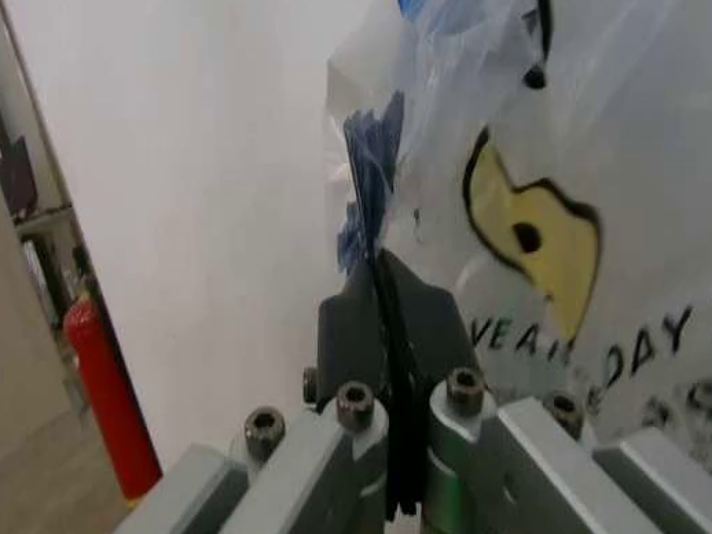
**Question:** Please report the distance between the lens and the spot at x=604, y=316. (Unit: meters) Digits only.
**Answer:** 0.379

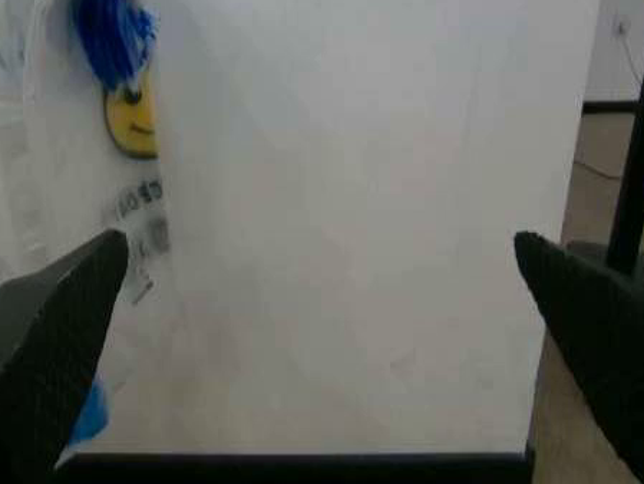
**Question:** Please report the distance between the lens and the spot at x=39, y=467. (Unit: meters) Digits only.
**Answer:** 0.076

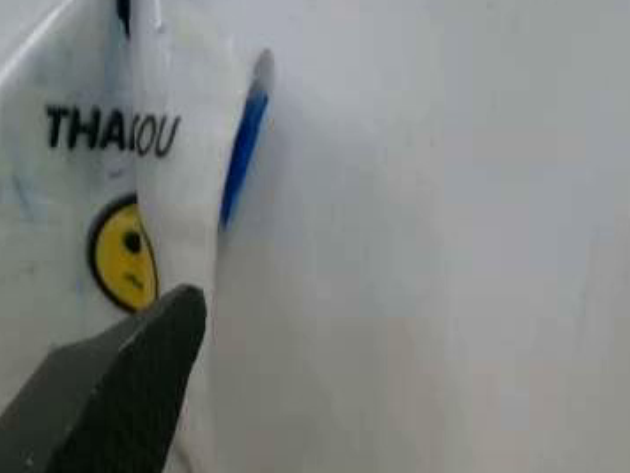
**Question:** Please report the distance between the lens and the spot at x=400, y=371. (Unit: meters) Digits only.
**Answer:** 0.507

